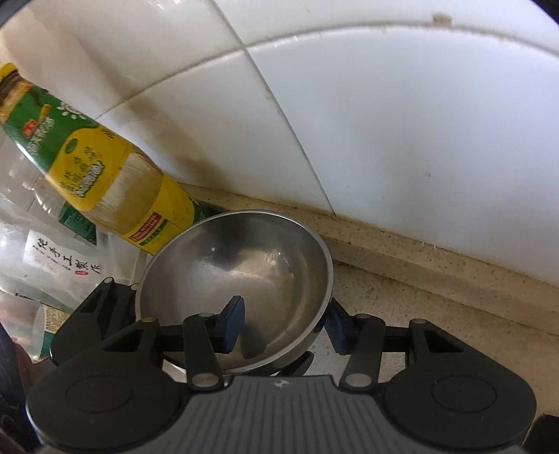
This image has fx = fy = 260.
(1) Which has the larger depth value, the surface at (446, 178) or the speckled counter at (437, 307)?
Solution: speckled counter at (437, 307)
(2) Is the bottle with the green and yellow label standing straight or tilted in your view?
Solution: Tilted in the view
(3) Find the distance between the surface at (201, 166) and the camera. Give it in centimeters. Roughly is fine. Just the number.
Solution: 20
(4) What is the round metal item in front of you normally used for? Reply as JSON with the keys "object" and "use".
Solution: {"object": "metal bowl", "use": "holding or mixing food"}
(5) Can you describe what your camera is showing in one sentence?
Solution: Black gripper fingers are at a shiny metal bowl on a beige speckled counter, with bottles to the left and a white tiled wall behind.
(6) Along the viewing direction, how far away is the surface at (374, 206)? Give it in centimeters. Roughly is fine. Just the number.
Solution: 14
